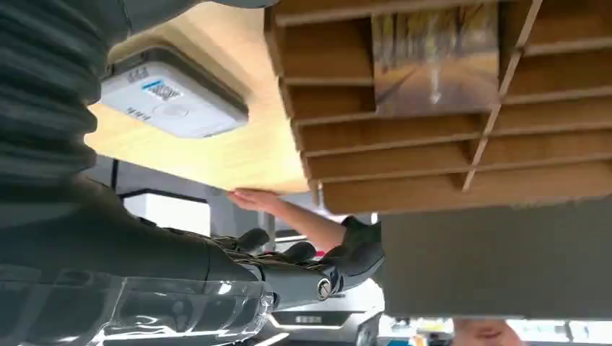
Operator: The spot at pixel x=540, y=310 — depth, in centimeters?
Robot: Maybe 28.1 centimeters.
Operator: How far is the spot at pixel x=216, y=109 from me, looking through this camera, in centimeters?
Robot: 28.9 centimeters.
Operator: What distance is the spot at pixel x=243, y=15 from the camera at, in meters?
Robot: It's 0.222 meters away.
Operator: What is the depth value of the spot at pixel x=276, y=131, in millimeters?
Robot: It's 409 millimeters away.
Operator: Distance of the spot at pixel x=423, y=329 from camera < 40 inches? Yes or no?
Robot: no
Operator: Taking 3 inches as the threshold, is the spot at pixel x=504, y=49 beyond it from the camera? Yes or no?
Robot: yes
